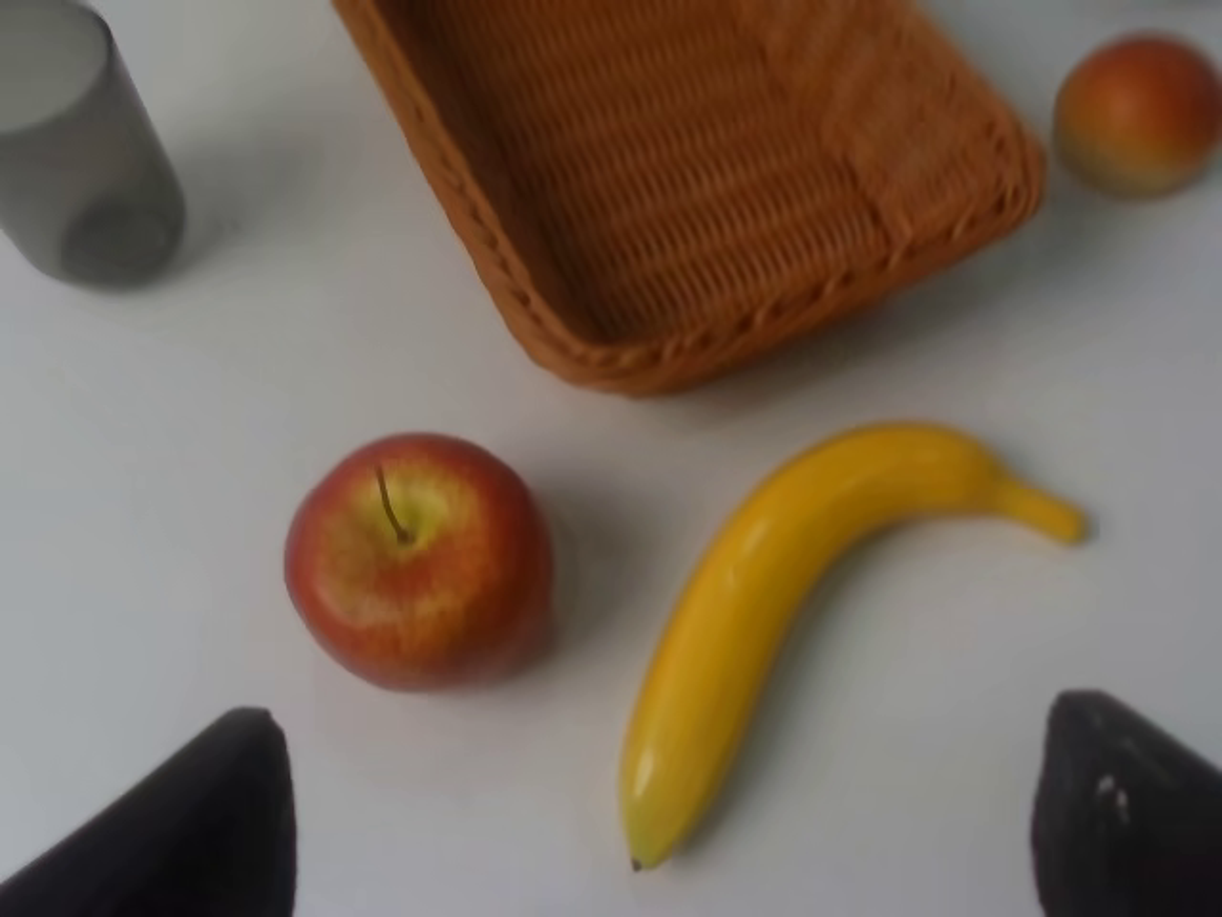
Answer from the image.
Question: For my lab report, what is the width of the red apple? (in inches) Round it.
Answer: 3 inches

Question: Depth-wise, which is further back, the brown wicker basket or the red apple?
Answer: the brown wicker basket

Question: Estimate, in the real 3D scene, the distance from the brown wicker basket seen at (965, 142) to the grey translucent cup seen at (77, 142). (in inches) Round it.
Answer: 13 inches

Question: The grey translucent cup — depth? (in inches) Round it.
Answer: 16 inches

